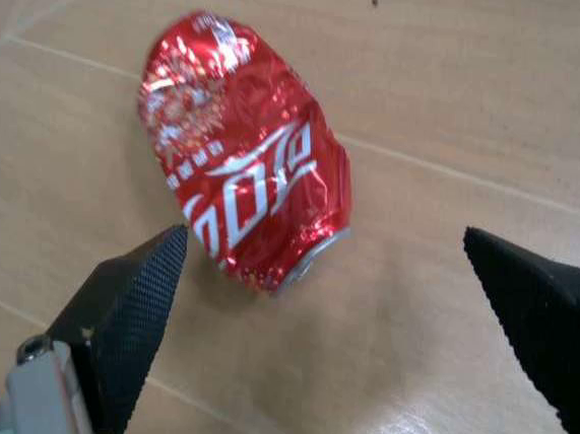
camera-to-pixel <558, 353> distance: 8.1 cm.
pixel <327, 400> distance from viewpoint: 16.3 cm.
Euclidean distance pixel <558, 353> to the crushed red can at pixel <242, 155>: 13.3 cm.
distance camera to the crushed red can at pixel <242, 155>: 16.5 cm.
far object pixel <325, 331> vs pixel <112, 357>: Pixel <325, 331>.
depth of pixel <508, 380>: 15.8 cm.
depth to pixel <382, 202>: 18.6 cm.
